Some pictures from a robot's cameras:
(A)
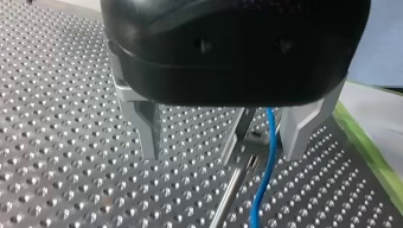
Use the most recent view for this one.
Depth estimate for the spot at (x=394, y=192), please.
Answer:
44.1cm
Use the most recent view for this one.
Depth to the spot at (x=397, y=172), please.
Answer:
49.2cm
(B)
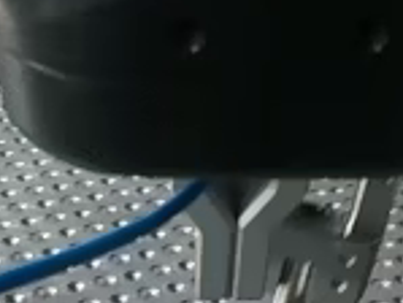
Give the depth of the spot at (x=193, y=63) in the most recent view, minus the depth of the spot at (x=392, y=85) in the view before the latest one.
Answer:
-77.5cm
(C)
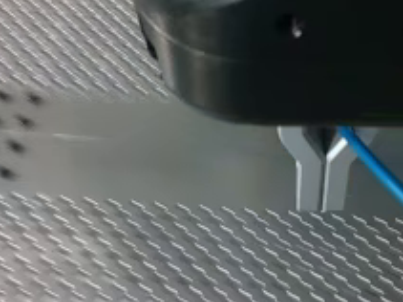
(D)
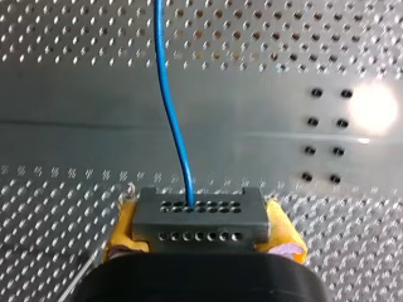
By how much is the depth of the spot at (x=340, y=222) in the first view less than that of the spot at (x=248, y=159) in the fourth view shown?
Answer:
6.3cm
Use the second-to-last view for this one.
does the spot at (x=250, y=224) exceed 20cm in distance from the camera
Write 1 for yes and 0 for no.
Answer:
1
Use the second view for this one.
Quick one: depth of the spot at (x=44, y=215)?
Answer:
40.0cm
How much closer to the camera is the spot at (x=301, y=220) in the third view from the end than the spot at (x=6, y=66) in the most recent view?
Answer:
23.4cm
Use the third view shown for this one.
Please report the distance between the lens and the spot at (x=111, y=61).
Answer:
63.1cm
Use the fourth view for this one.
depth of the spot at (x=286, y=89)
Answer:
40.5cm
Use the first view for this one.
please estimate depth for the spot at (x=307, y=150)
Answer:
46.6cm
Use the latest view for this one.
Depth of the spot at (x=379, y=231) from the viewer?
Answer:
42.7cm
